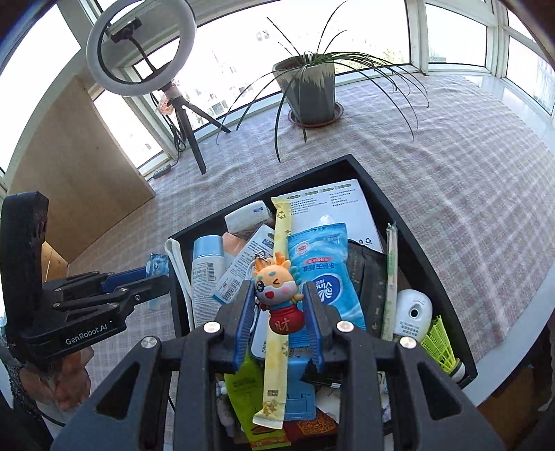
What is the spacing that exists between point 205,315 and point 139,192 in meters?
0.408

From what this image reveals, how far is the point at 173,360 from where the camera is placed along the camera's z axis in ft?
0.200

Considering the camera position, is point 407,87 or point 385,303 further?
point 407,87

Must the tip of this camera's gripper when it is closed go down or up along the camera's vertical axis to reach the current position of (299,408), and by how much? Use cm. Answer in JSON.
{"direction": "down", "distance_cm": 12.4}

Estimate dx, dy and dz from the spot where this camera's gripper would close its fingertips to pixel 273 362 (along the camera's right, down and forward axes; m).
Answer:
(-0.005, 0.062, 0.010)

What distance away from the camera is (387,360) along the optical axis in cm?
6.1

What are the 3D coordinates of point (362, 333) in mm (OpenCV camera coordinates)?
(33, 40, 71)

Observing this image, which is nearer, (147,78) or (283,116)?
(147,78)

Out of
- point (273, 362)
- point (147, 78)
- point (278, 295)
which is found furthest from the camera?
point (147, 78)

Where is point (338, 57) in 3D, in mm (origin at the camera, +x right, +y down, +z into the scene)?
(111, -323, 286)

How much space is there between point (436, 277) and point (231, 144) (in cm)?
47.9

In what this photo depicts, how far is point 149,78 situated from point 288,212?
382 mm

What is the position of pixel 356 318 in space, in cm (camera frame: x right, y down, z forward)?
(6.0, 6.7, 14.8)

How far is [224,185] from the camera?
0.401 meters

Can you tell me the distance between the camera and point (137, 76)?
31.0 centimetres

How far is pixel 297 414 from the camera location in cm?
14.2

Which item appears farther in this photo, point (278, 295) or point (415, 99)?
point (415, 99)

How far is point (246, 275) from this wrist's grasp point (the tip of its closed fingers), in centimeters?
9.8

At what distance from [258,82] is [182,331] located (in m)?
0.589

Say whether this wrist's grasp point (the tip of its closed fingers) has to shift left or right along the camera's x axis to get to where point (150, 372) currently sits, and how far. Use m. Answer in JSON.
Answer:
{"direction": "left", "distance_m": 0.043}

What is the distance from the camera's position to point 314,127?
1.358 feet

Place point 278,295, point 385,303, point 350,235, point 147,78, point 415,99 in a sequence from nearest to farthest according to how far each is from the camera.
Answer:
point 278,295 → point 385,303 → point 350,235 → point 147,78 → point 415,99

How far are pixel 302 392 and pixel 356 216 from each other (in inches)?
7.93

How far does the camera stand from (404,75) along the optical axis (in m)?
0.465

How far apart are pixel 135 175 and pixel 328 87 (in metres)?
0.469

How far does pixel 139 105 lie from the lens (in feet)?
1.180

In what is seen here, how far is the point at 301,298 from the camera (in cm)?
11.0
